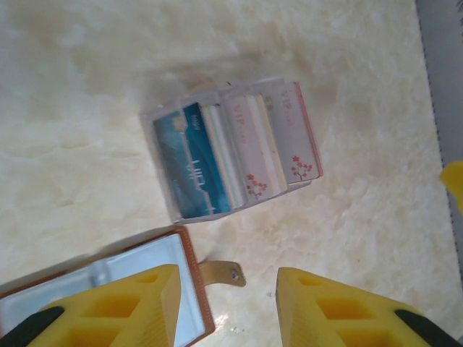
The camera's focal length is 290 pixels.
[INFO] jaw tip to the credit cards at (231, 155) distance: 15 centimetres
